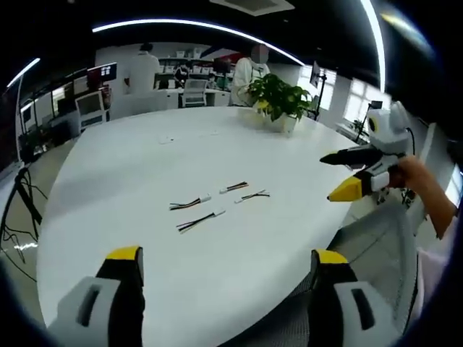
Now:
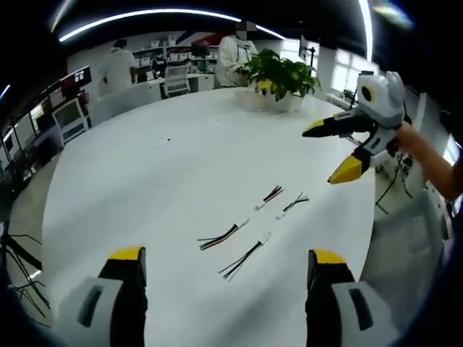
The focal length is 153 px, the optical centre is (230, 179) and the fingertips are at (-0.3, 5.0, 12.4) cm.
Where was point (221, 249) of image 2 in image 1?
[183, 211]
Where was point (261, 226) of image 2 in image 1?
[219, 204]
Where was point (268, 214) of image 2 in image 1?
[228, 198]
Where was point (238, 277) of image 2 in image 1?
[188, 232]
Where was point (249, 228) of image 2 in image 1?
[210, 203]
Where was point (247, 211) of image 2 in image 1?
[211, 192]
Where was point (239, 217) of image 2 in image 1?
[204, 195]
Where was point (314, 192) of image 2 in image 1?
[276, 191]
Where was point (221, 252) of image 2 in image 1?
[182, 214]
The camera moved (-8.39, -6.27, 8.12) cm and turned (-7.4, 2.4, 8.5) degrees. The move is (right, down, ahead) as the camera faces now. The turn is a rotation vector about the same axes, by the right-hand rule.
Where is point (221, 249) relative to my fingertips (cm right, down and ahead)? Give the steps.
Same point in image 1: (183, 211)
Lens distortion: small
Corrected for the turn = (183, 211) rotated by (7.4, -2.4, -8.5) degrees = (181, 198)
Parallax in y = 198 − 249 = -51 px
Pixels from centre = 198 − 179 = 19 px
Depth = (focal length × move down − pixels from centre × move ahead) / parallax = (153 × (-6.27) − 19 × 8.12) / (-51) = (-959.31 − 154.28) / (-51) = -1113.59 / (-51) = 21.8 cm
Right of the camera ≈ -1.4 cm
Down from the camera ≈ 10.7 cm
From the fingertips = (right, down, depth) − fingertips = (-1.4, 10.7, 21.8) − (-0.3, 5.0, 12.4) = (-1.1, 5.7, 9.4) cm
Between the fingers? no
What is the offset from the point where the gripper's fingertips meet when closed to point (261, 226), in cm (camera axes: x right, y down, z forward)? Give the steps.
Same point in image 1: (219, 204)
Lens distortion: small
Corrected for the turn = (219, 204) rotated by (7.4, -2.4, -8.5) degrees = (215, 186)
Parallax in x = 215 − 261 = -46 px
Pixels from centre = 215 − 230 = -15 px
Depth = (focal length × move right − pixels from centre × move ahead) / parallax = (153 × (-8.39) − (-15) × 8.12) / (-46) = (-1283.67 − (-121.8)) / (-46) = -1161.87 / (-46) = 25.3 cm
Right of the camera ≈ 5.3 cm
Down from the camera ≈ 8.1 cm
From the fingertips = (right, down, depth) − fingertips = (5.3, 8.1, 25.3) − (-0.3, 5.0, 12.4) = (5.6, 3.1, 12.9) cm
Between the fingers? no
